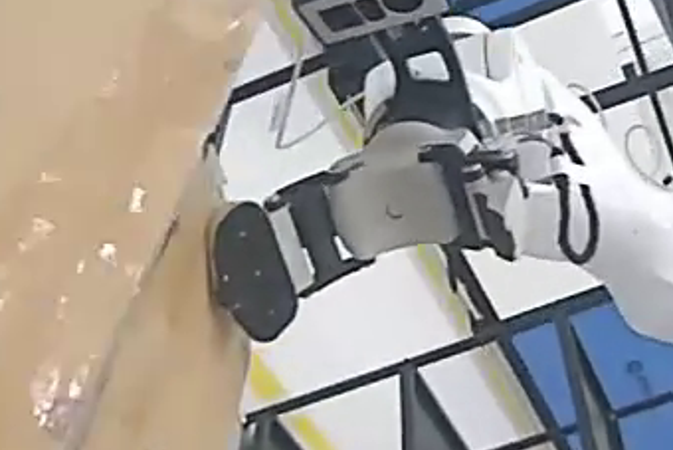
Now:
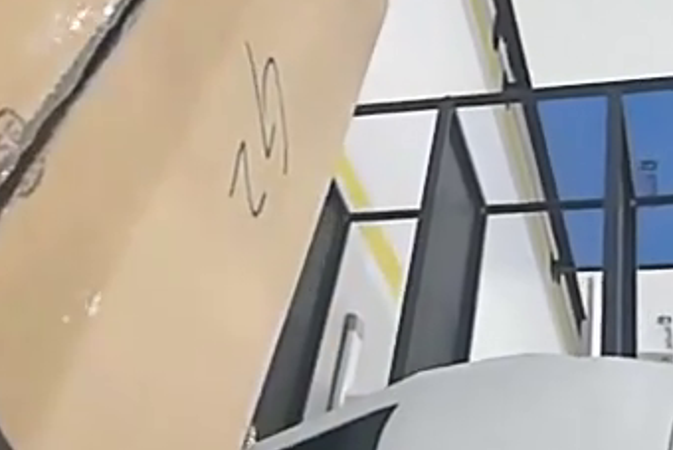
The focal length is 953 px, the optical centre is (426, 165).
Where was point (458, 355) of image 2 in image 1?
out of view
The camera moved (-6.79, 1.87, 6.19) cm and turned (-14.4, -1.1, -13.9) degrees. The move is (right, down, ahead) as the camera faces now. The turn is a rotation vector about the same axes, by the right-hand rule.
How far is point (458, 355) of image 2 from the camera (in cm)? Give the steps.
Match in image 1: out of view, so can't triangulate
Depth by eye ≈ 177.9 cm
